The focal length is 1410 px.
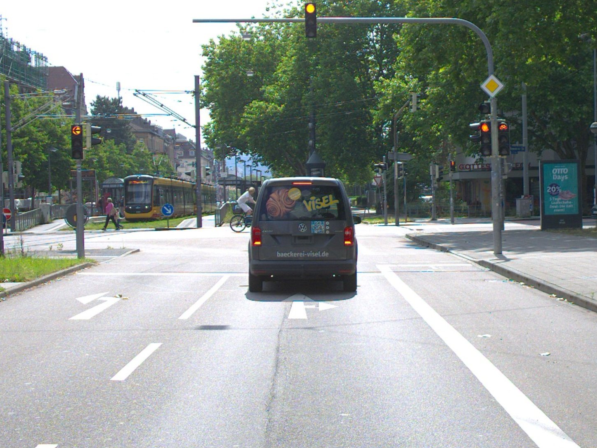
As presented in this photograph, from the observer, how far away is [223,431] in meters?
9.30

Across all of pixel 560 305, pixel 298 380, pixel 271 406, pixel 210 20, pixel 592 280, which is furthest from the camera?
pixel 210 20

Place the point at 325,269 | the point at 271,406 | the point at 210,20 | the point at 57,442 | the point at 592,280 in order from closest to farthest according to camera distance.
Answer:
the point at 57,442 < the point at 271,406 < the point at 325,269 < the point at 592,280 < the point at 210,20

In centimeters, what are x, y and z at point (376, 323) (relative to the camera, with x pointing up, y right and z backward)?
(-120, 94, -1710)

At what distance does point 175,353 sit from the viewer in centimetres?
1387

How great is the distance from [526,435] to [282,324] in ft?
26.5

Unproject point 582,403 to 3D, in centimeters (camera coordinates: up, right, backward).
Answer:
(-133, 211, -1049)

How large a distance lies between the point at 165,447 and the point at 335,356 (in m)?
5.08

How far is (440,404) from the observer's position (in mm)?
10449

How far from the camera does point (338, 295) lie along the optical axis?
871 inches

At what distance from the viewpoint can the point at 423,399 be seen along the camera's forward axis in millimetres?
10922

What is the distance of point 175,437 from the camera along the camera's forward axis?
9.10 metres

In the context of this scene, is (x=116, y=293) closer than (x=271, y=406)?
No

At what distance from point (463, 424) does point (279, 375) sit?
292 centimetres

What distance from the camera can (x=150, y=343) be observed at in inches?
583

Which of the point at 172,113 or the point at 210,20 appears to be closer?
the point at 210,20

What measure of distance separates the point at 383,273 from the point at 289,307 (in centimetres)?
863

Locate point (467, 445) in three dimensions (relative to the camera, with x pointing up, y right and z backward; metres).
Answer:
(-1.38, 1.06, -8.85)

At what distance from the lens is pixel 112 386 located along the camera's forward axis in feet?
37.6

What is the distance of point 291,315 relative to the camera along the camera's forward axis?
60.1 ft

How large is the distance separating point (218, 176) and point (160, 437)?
6586cm

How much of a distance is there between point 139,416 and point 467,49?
50554 millimetres

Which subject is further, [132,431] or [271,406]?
[271,406]
